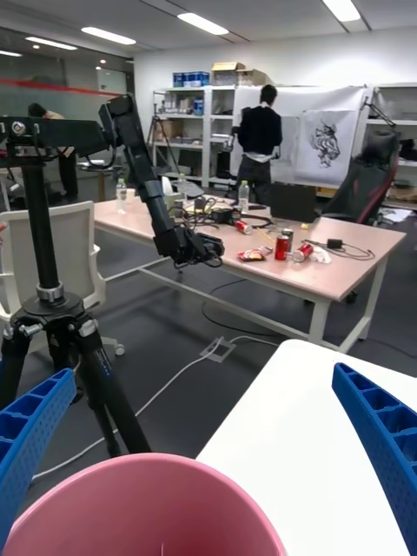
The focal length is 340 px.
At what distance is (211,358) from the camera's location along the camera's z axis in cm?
203.2

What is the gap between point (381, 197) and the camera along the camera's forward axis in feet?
8.06

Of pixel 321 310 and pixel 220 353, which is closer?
pixel 321 310

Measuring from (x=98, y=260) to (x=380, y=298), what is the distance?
264.6cm

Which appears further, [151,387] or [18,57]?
[18,57]

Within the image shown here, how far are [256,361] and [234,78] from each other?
5.92m

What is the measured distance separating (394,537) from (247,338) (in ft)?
5.97

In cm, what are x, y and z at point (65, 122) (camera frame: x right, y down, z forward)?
(-20.2, -22.4, 48.3)

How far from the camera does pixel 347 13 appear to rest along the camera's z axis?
4771mm

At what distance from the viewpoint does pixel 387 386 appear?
24.96 inches

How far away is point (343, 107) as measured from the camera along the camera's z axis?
200.96 inches

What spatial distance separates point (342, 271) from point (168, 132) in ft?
21.66

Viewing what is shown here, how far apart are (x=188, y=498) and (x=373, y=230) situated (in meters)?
2.04

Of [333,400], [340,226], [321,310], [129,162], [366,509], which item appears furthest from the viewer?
[340,226]

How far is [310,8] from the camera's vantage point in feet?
15.49

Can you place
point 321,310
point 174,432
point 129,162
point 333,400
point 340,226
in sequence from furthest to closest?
1. point 340,226
2. point 174,432
3. point 321,310
4. point 333,400
5. point 129,162

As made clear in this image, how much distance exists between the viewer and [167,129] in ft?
23.35

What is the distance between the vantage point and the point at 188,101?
6672 mm

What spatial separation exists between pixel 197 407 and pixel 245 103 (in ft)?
18.47

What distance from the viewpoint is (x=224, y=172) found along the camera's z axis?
696.3 centimetres

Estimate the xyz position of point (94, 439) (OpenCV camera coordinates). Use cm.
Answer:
(-50.1, 71.1, 150.6)

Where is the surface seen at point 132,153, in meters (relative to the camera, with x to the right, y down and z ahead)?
(-0.118, -0.200, 0.539)

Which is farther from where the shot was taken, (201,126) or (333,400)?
(201,126)
